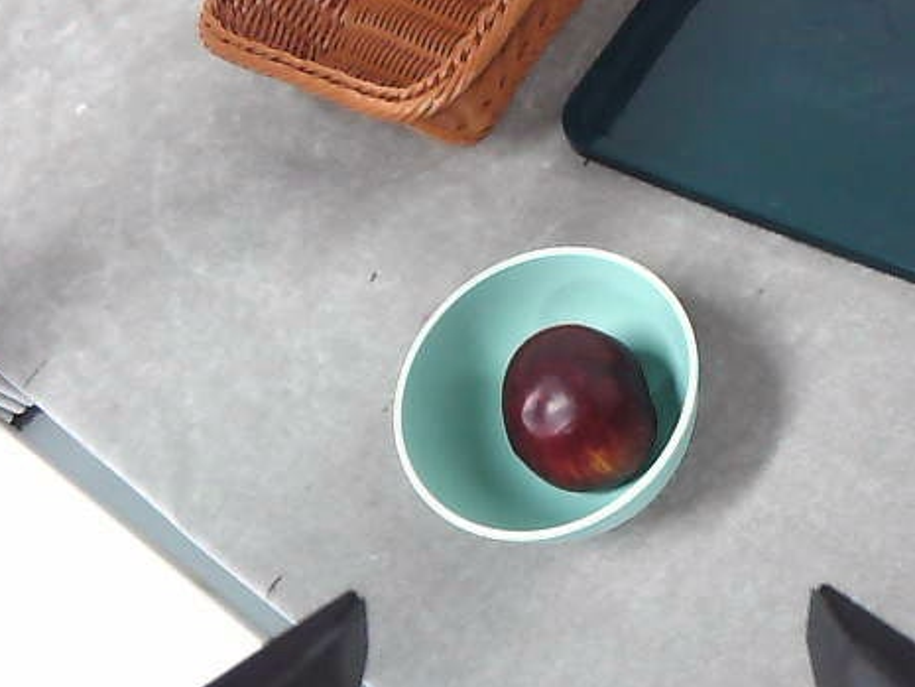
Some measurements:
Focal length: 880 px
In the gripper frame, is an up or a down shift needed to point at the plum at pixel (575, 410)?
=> down
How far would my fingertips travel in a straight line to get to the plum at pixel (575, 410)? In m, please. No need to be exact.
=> 0.20 metres
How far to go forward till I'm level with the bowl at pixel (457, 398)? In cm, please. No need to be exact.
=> 25 centimetres
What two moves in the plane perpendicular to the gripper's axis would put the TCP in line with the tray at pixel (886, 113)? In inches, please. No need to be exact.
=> right: 5 inches, up: 2 inches
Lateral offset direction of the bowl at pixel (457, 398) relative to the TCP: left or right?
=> left
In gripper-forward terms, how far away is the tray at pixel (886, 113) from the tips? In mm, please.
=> 306 millimetres
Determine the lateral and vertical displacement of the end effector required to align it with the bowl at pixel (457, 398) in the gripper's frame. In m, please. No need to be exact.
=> left: 0.06 metres, down: 0.06 metres
